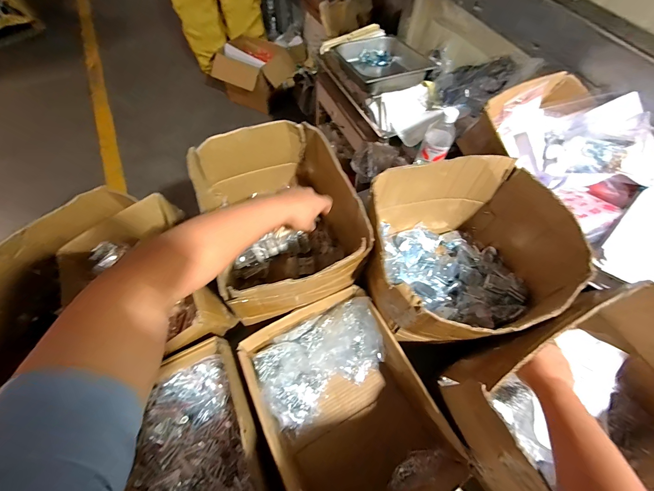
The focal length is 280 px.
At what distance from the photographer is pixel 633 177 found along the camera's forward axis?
0.57m

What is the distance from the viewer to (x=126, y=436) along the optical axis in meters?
0.22

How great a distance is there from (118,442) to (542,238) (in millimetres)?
673

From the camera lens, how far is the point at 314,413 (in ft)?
1.62

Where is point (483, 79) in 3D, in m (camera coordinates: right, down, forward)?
(0.446, -0.471, 0.795)

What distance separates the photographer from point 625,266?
0.46 metres

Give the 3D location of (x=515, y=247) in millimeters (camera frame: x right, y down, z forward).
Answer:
(404, 5, 599)

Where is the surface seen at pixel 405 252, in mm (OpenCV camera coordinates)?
(178, 16, 631)

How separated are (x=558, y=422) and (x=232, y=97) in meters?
2.35

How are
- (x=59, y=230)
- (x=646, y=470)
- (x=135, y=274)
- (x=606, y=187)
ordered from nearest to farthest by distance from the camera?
1. (x=135, y=274)
2. (x=646, y=470)
3. (x=606, y=187)
4. (x=59, y=230)

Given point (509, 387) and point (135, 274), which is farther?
point (509, 387)

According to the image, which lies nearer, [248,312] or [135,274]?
[135,274]

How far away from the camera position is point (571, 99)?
2.145 feet

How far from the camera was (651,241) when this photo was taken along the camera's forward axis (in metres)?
0.47

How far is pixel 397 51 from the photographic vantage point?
1.08 metres

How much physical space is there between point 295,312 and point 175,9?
2202 millimetres

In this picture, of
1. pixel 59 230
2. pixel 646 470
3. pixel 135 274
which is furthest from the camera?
pixel 59 230

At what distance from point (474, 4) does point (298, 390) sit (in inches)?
42.84

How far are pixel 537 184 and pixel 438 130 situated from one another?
255 millimetres

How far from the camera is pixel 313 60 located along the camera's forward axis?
6.761 ft

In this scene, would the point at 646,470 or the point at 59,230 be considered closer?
the point at 646,470

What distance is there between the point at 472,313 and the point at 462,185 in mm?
262

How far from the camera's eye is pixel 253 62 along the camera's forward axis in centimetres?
176.7
